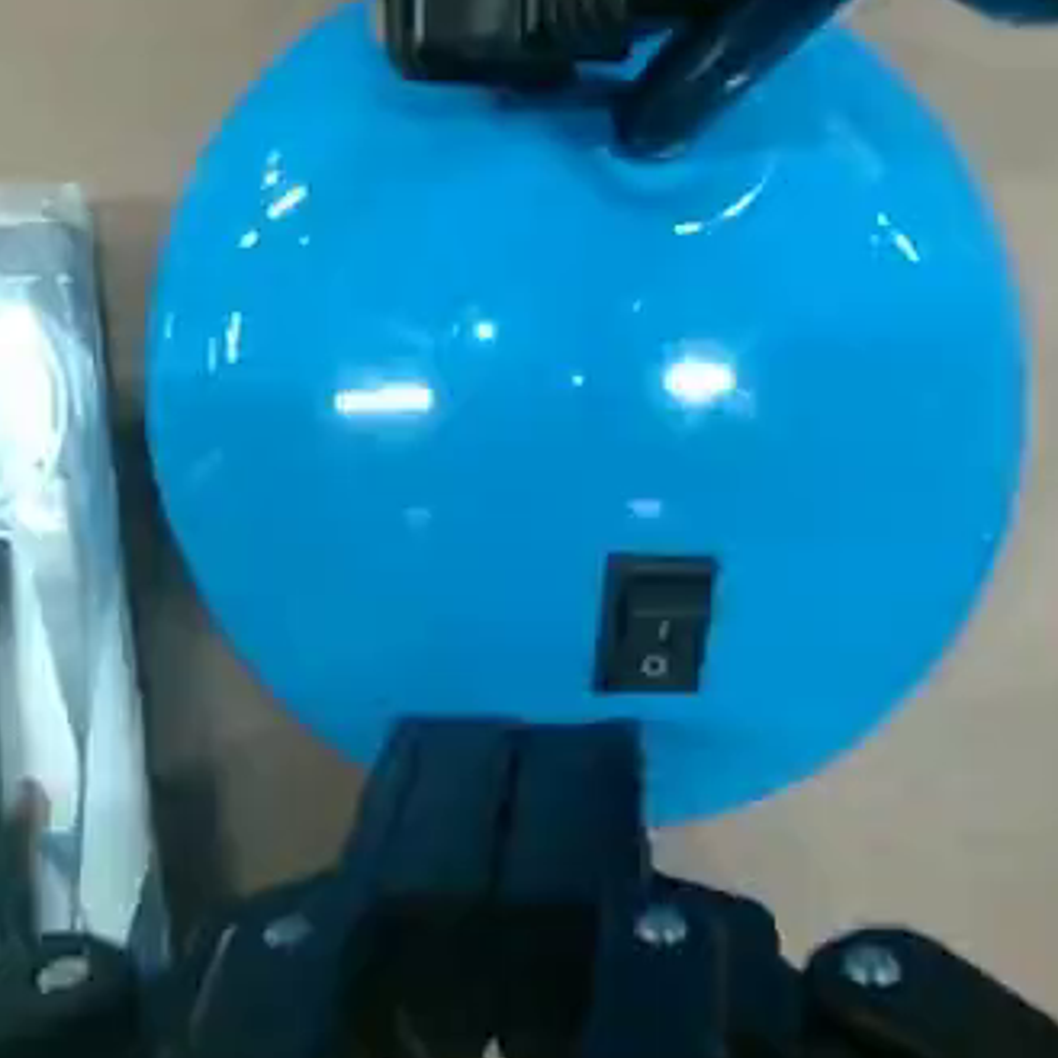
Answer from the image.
The span of the switch from edge to edge is fourteen millimetres.
The distance between the camera and the switch comes out to one hundred sixty-three millimetres.
